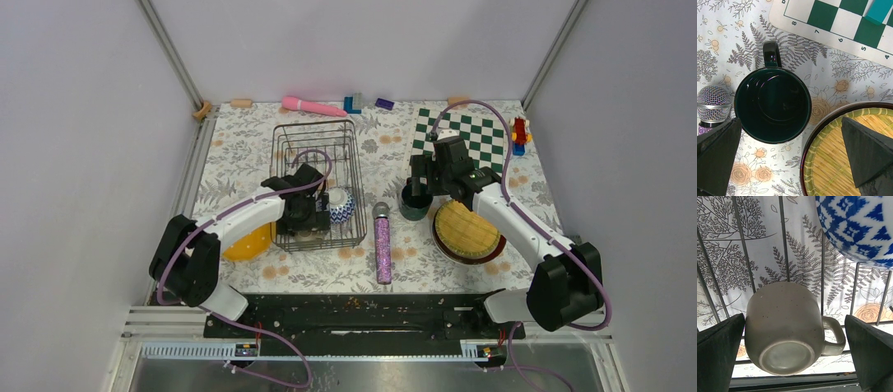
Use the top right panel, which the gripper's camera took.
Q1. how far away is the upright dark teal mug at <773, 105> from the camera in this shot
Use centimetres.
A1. 28.0 centimetres

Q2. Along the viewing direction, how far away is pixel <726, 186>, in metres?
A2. 0.116 metres

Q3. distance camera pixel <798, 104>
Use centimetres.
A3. 27.7 centimetres

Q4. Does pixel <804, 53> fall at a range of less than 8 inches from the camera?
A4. no

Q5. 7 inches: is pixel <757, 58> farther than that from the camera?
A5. yes

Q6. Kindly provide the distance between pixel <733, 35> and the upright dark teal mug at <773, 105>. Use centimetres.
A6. 12.6 centimetres

